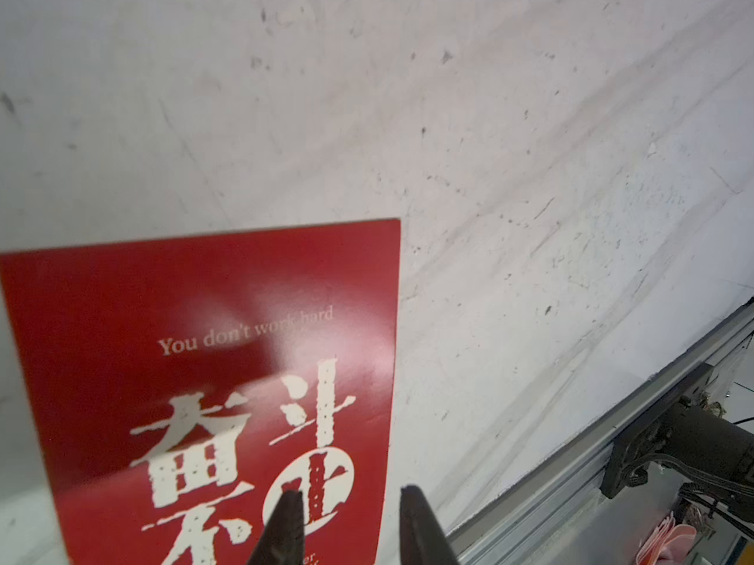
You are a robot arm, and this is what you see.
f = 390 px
[request] With a tolerance of 20 mm, is the gripper pointed at the red rectangular postcard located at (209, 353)?
[reply] No
[request] Project the fingertip-to-red rectangular postcard vector onto the approach axis: how long is it, in millimeters?
[reply] Approximately 22 mm
